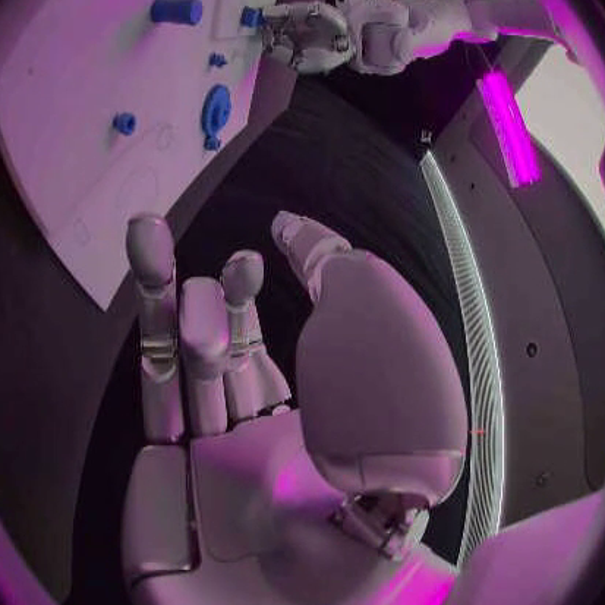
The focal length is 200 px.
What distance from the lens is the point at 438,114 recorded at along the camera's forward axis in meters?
1.73

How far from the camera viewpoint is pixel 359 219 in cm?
120.7

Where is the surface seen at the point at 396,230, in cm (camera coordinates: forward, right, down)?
(132.1, 68.7, -41.5)

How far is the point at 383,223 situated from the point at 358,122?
1.31 m

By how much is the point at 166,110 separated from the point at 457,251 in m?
2.05

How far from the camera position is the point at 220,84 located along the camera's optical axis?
0.19 metres

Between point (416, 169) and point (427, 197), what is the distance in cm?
44.4

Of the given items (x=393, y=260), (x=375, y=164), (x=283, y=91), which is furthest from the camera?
(x=375, y=164)

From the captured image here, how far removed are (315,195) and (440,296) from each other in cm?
108.1

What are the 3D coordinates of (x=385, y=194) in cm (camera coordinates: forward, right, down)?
(144.9, 68.9, -70.3)

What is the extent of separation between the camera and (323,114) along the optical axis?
159.7 cm

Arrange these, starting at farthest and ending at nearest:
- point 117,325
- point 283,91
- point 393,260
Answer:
point 393,260 > point 283,91 > point 117,325

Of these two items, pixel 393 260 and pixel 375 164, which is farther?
pixel 375 164

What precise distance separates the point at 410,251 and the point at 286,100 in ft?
3.79

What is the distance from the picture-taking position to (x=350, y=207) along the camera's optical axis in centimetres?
121.5

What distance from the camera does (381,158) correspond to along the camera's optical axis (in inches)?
65.98

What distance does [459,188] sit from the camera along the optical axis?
5.047 ft

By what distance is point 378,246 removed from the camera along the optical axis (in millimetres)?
1186

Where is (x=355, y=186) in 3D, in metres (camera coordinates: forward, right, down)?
(1.318, 0.389, -0.669)

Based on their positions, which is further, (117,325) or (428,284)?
(428,284)

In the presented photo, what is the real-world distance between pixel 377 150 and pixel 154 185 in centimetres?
213.6

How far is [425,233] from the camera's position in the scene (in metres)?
1.50

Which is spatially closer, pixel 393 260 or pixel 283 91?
pixel 283 91
